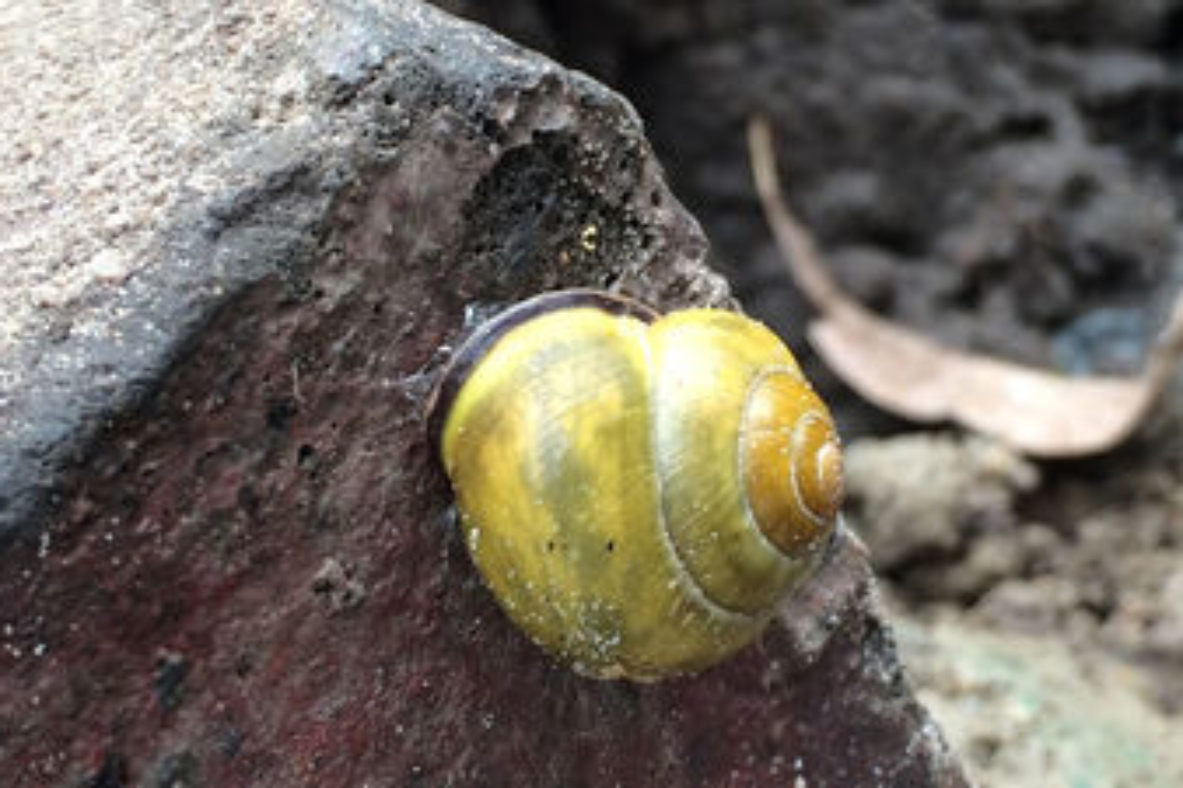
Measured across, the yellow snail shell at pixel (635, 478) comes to 20 mm.
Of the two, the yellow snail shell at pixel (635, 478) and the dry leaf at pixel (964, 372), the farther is the dry leaf.
